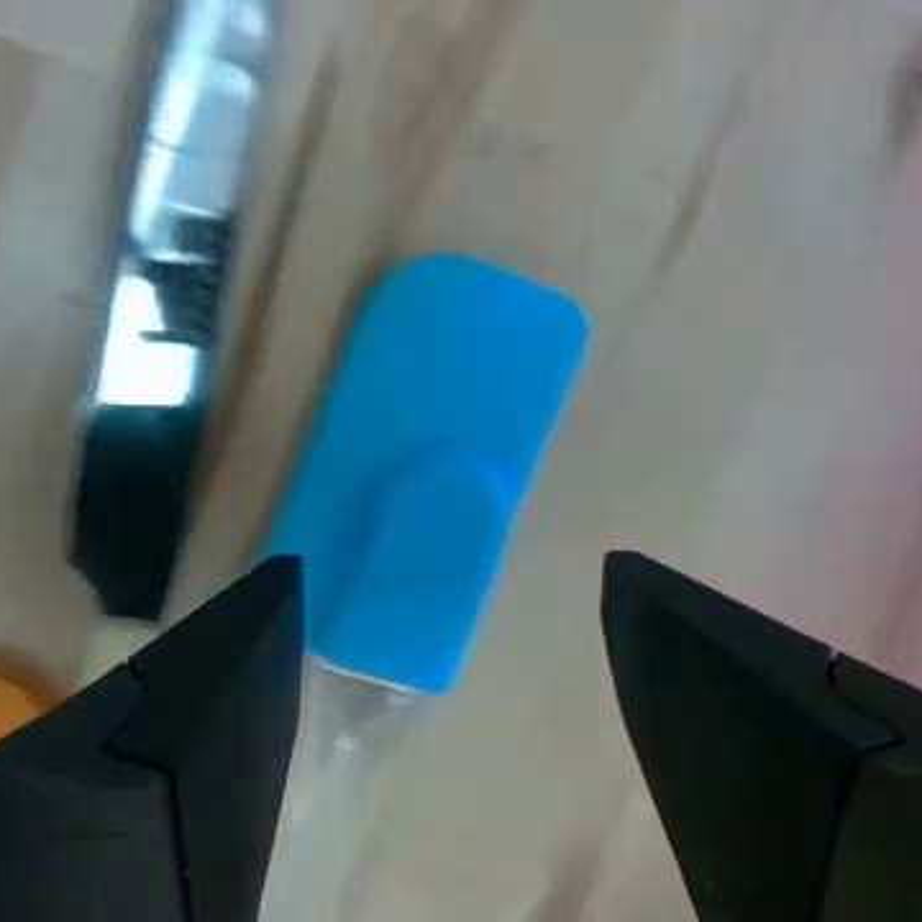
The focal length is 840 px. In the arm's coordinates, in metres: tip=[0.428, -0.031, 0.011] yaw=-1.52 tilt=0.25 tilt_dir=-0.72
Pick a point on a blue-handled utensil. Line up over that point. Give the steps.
Blue-handled utensil: pixel (434, 475)
Where the gripper would land: (450, 570)
Gap right in the picture ≈ -0.002 m
Gap up in the picture ≈ 0.014 m
Picture right, in the arm's axes = (cos(yaw), sin(yaw)) = (cos(-1.52), sin(-1.52)) = (0.051, -0.999)
Picture up, in the arm's axes = (-sin(yaw), cos(yaw)) = (0.999, 0.051)
Move = gap right × picture right + gap up × picture up = -0.002 × (0.051, -0.999) + 0.014 × (0.999, 0.051) = (0.014, 0.003) m
Target = tip + move = (0.428, -0.031) + (0.014, 0.003) = (0.442, -0.028) m
Distance to move = √(0.014² + 0.003²) = 0.014 m
Lined up before the move (within 0.02 m)? 0.014 < 0.02, so yes
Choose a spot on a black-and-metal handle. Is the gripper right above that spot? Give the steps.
Black-and-metal handle: pixel (144, 439)
Where the gripper would land: (450, 570)
Gap right in the picture ≈ -0.042 m
Gap up in the picture ≈ 0.019 m
Picture right, in the arm's axes = (cos(yaw), sin(yaw)) = (cos(-1.52), sin(-1.52)) = (0.051, -0.999)
Picture up, in the arm's axes = (-sin(yaw), cos(yaw)) = (0.999, 0.051)
Move = gap right × picture right + gap up × picture up = -0.042 × (0.051, -0.999) + 0.019 × (0.999, 0.051) = (0.017, 0.043) m
Target = tip + move = (0.428, -0.031) + (0.017, 0.043) = (0.445, 0.012) m
Distance to move = √(0.017² + 0.043²) = 0.046 m
Lined up (within 0.02 m)? 0.046 ≥ 0.02, so no
